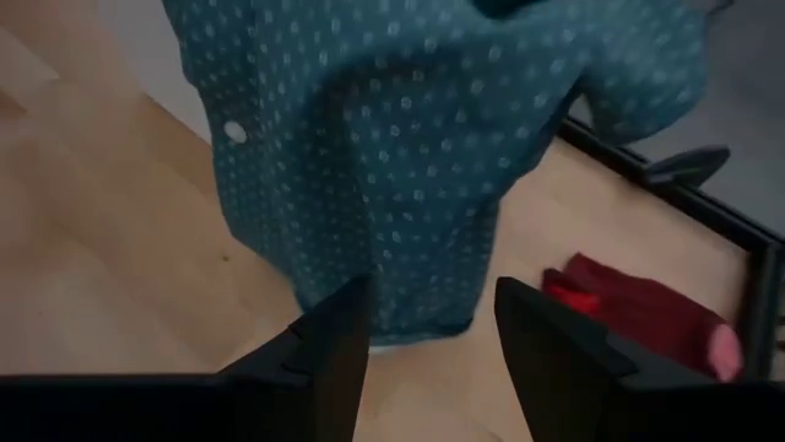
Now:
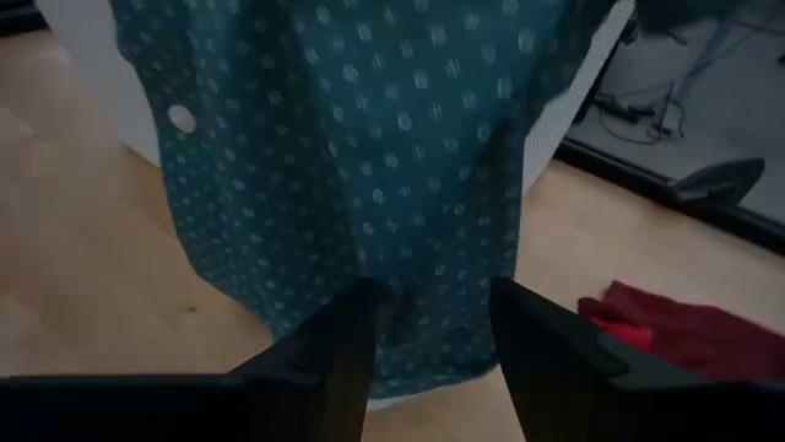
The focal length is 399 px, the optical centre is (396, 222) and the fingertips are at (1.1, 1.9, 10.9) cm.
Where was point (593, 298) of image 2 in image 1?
[556, 270]
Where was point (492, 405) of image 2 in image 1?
[470, 356]
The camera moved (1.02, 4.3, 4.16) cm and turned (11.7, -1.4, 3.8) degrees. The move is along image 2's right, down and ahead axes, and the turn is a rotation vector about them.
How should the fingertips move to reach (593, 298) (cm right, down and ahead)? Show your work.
In image 1: (556, 270)
Lens distortion: small
Corrected for the turn = (556, 270) rotated by (-11.7, 1.4, -3.8) degrees = (581, 345)
Parallax in y = 345 − 298 = 47 px
Pixels from centre = 345 − 222 = 123 px
Depth = (focal length × move down − pixels from centre × move ahead) ÷ parallax = (399 × 4.3 − 123 × 4.16) ÷ 47 = (1715.7 − 511.68) ÷ 47 = 1204.02 ÷ 47 = 25.6 cm
Right of the camera = (x − centre x) × depth ÷ focal length = (593 − 396) × 25.6 ÷ 399 = 12.6 cm
Down from the camera = (y − centre y) × depth ÷ focal length = (298 − 222) × 25.6 ÷ 399 = 4.9 cm
Offset = (right, down, depth) − fingertips = (12.6, 4.9, 25.6) − (1.1, 1.9, 10.9) = (11.5, 3.0, 14.7) cm
Between the fingers? no
